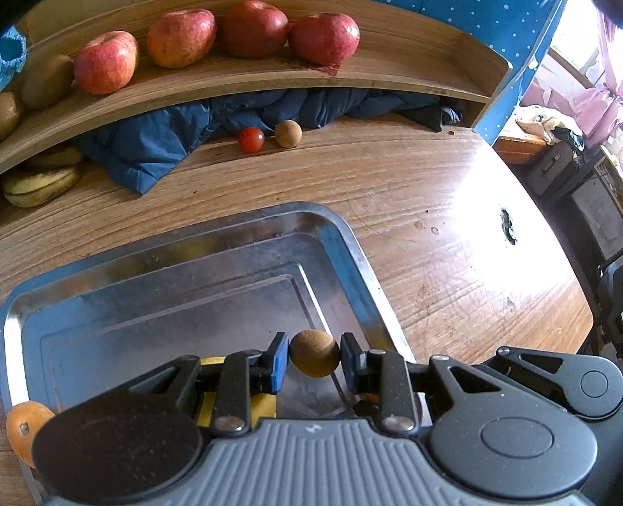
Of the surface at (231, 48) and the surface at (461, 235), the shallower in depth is the surface at (231, 48).
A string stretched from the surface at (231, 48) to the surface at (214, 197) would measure six inches.
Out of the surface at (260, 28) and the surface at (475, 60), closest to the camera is the surface at (260, 28).
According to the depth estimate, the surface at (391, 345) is seven inches from the camera.
